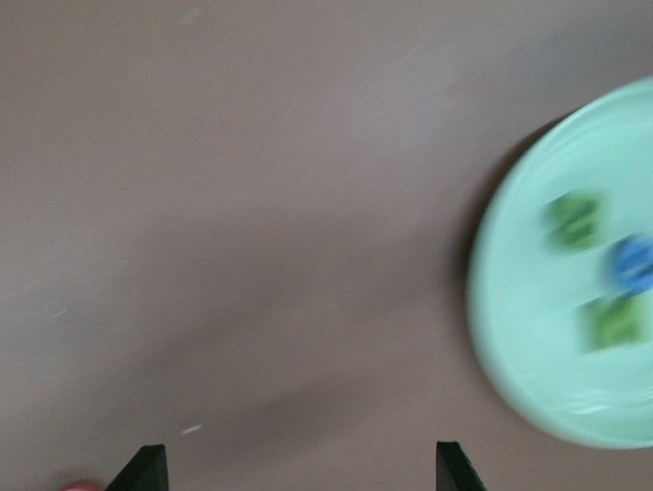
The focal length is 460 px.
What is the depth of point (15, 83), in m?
0.24
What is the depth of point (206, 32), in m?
0.24
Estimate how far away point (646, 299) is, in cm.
26.4
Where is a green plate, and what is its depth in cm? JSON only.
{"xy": [600, 362], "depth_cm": 27.0}
